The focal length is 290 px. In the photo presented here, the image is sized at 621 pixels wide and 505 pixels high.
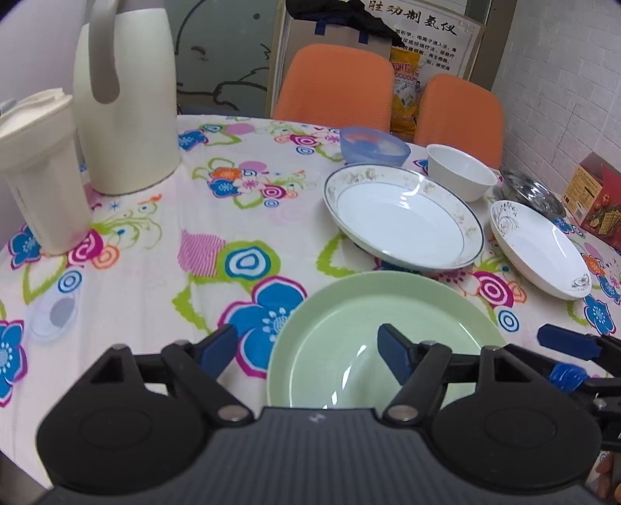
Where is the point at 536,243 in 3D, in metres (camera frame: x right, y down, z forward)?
(0.314, -0.021, 0.333)

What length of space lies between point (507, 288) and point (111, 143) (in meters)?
0.439

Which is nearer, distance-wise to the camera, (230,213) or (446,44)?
(230,213)

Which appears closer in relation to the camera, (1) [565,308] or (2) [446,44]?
(1) [565,308]

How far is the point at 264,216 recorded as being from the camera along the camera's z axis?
27.5cm

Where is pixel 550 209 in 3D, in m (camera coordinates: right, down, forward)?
(0.384, -0.081, 0.365)

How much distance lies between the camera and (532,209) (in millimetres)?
342

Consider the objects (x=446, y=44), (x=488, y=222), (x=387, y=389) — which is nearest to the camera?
(x=387, y=389)

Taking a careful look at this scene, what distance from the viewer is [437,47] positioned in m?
1.002

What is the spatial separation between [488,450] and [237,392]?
146mm

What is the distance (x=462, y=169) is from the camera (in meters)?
0.396

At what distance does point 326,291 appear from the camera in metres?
0.193

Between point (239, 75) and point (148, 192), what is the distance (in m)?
1.260

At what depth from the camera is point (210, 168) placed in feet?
1.076

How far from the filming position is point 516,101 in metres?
0.905

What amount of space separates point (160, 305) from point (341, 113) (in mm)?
812

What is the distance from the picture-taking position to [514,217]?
344 millimetres

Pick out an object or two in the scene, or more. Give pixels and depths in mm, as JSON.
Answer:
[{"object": "cream jug", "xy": [124, 97], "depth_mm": 198}, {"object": "tabletop", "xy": [163, 218], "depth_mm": 250}, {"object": "green plate", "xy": [349, 330], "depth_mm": 191}]
